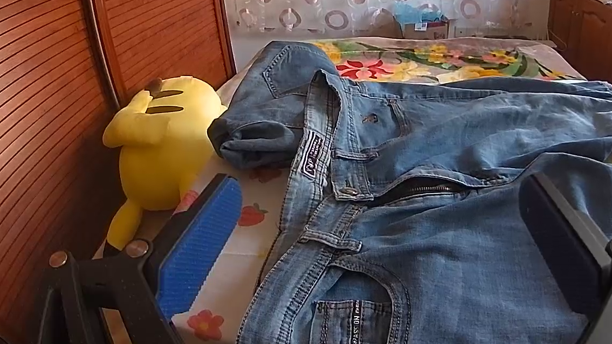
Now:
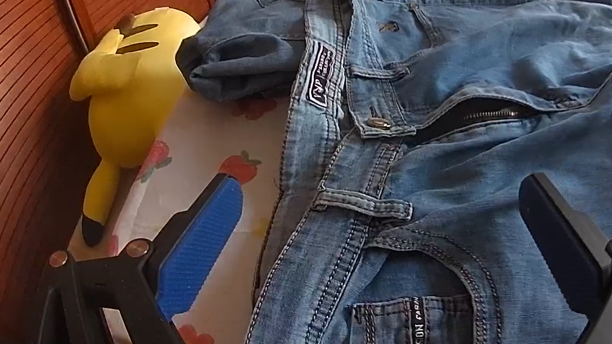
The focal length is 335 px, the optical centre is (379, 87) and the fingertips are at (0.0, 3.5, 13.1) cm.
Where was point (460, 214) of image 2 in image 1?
[391, 251]
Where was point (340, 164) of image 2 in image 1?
[320, 215]
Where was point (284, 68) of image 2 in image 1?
[287, 149]
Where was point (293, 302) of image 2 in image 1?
[279, 292]
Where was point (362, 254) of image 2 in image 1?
[326, 270]
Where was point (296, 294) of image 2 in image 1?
[282, 288]
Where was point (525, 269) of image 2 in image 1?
[433, 290]
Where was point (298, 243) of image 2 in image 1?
[286, 259]
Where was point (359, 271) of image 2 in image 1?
[323, 280]
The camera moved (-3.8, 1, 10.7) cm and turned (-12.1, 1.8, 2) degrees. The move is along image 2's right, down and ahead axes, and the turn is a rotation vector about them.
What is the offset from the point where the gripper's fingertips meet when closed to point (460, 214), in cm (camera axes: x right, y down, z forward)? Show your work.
Same point in image 1: (391, 251)
Lens distortion: large, but it mostly cancels out here
Without the rotation = (391, 251) rotated by (12.1, -1.8, -2) degrees = (384, 170)
Parallax in x = 384 - 460 = -76 px
Pixels from centre = 384 - 379 = 5 px
Depth = (focal length × move right - pixels from centre × move ahead) / parallax = (335 × (-3.8) - 5 × 10.7) / (-76) = (-1273 - 53.5) / (-76) = -1326.5 / (-76) = 17.5 cm
Right of the camera ≈ 4.5 cm
Down from the camera ≈ 7.1 cm
From the fingertips = (right, down, depth) - fingertips = (4.5, 7.1, 17.5) - (0.0, 3.5, 13.1) = (4.5, 3.6, 4.4) cm
Is that point where the fingertips would close? no
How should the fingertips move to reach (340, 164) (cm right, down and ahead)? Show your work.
Same point in image 1: (320, 215)
Lens distortion: too large to triangulate
Depth by eye ≈ 20.8 cm
Right of the camera = (x - centre x) × depth / focal length = (340 - 379) × 20.8 / 335 = -2.4 cm
Down from the camera = (y - centre y) × depth / focal length = (164 - 87) × 20.8 / 335 = 4.8 cm
From the fingertips = (right, down, depth) - fingertips = (-2.4, 4.8, 20.8) - (0.0, 3.5, 13.1) = (-2.4, 1.3, 7.7) cm
Is that point where the fingertips would close? no
